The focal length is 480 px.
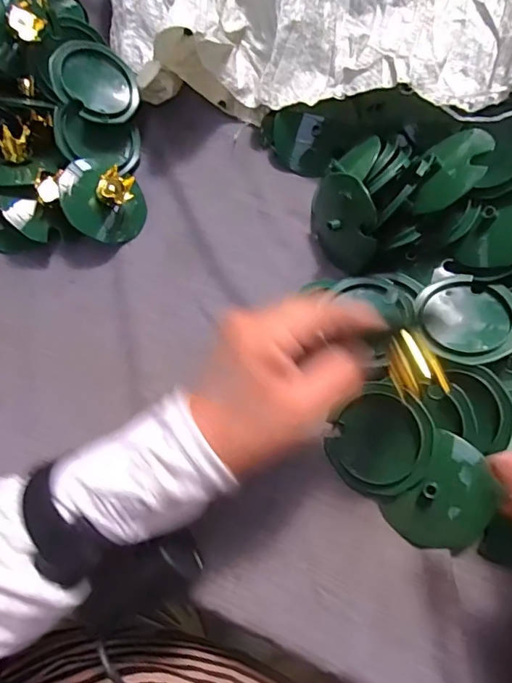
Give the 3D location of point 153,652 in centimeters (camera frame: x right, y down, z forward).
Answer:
(-7.3, 22.1, 34.2)

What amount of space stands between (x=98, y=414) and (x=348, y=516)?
0.675 ft

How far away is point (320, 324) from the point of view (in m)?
0.25

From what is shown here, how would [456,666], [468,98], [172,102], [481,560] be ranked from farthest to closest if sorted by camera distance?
1. [172,102]
2. [468,98]
3. [481,560]
4. [456,666]

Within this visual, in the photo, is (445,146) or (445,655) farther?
(445,146)

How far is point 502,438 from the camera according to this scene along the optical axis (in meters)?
0.33

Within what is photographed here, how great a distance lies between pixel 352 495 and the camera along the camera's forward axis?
345 mm

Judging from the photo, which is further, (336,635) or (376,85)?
(376,85)

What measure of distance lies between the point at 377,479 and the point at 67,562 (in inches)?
7.87

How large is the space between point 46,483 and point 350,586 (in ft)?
0.68

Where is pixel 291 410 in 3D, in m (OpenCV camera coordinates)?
(0.018, 0.034, 0.243)

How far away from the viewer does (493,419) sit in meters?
0.33

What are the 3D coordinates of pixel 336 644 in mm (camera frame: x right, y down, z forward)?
(52, 197, 315)

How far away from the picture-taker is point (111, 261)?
42.7 cm

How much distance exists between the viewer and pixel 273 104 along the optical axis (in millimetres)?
444

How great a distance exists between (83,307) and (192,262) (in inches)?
4.06

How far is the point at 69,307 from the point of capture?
420 mm

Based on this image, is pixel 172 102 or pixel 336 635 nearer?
pixel 336 635

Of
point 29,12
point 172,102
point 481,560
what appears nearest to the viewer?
point 481,560

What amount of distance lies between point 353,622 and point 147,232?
345mm

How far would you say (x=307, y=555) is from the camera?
13.12 inches

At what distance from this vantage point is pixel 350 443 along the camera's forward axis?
1.142 feet

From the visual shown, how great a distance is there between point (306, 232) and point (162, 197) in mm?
137
